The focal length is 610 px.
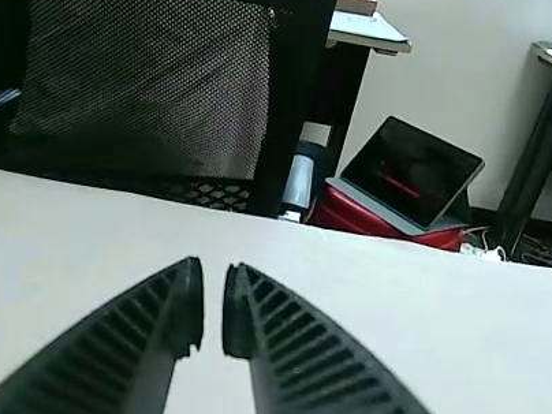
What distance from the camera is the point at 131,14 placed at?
62.5 centimetres

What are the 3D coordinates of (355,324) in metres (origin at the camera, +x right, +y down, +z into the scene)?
(0.049, 0.073, 0.391)

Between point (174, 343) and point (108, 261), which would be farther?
point (108, 261)

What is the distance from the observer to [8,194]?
1.377 feet

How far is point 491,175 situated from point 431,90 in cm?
42.9

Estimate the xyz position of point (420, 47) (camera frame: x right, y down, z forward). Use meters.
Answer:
(0.529, -0.589, 2.284)

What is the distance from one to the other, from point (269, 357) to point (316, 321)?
0.044 feet

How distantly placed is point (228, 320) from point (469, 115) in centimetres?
241.1

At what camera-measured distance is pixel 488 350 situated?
0.40 meters

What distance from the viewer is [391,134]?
5.578ft

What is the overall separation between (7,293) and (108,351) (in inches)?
10.34

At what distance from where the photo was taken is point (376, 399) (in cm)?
9.4

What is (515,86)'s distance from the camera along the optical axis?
2.33 meters

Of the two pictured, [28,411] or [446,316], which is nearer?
[28,411]

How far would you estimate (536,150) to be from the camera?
7.513ft

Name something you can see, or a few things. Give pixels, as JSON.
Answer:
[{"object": "black mesh chair", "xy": [129, 55]}]

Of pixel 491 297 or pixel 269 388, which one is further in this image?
pixel 491 297

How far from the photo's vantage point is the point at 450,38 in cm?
226.3
